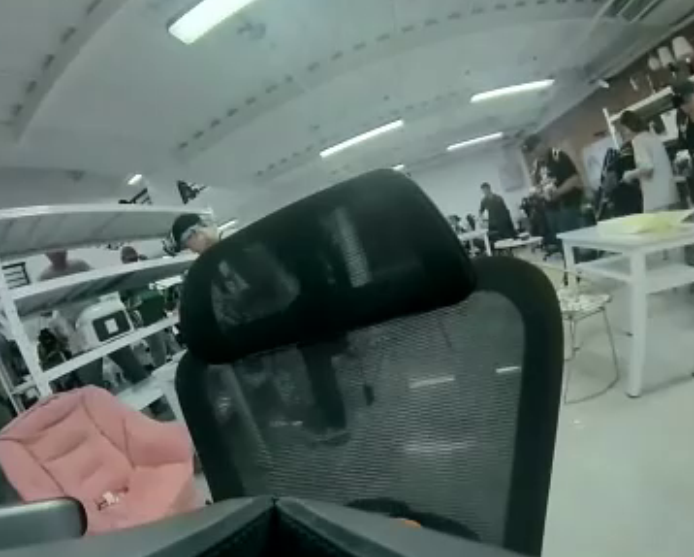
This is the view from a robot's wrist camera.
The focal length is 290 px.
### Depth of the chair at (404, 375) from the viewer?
Roughly 35.5 cm.

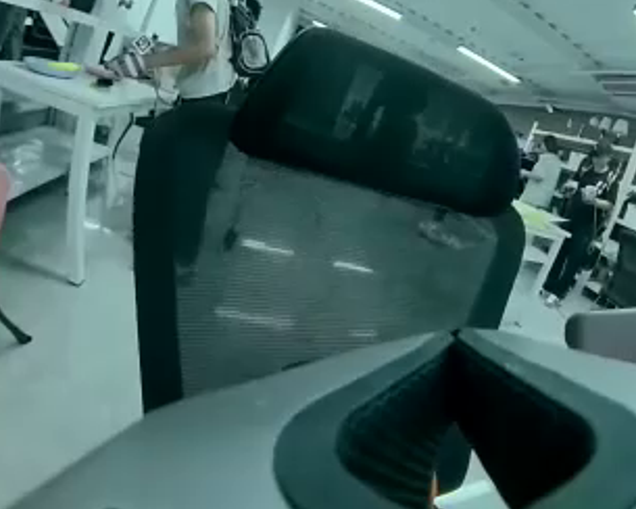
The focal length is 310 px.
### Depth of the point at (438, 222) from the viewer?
Roughly 42.2 cm.

